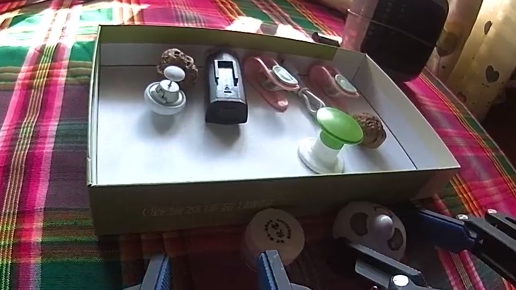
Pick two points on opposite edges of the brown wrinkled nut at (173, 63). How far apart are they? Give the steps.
Real size ~ 2.8 cm
Edge pixels: (160, 57), (198, 76)
Size in the image = sqrt((198 - 160)**2 + (76 - 57)**2) = 42 px
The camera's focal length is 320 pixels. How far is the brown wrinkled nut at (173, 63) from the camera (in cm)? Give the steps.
Depth = focal length * real size / size in the image = 320 * 2.8 / 42 = 21.3 cm
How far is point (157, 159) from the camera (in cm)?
17.6
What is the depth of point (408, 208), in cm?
17.8
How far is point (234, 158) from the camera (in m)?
0.190
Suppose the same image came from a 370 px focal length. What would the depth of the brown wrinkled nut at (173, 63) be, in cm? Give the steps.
Depth = focal length * real size / size in the image = 370 * 2.8 / 42 = 24.7 cm
